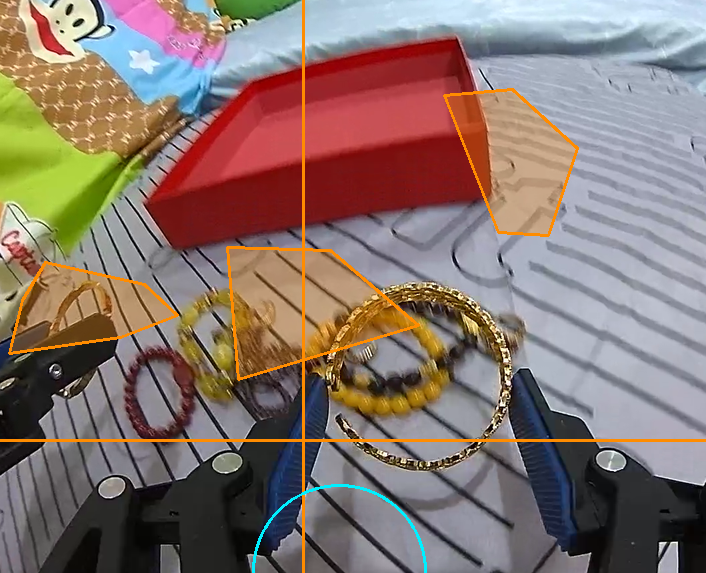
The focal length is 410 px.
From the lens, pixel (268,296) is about 24.2 centimeters away.
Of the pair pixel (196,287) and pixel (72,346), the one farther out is pixel (196,287).
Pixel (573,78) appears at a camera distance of 33.9 centimeters.
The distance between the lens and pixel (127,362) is 24.2 centimeters.
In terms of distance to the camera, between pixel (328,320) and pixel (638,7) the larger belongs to pixel (638,7).
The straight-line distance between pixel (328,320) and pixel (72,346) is 12.8 centimeters.
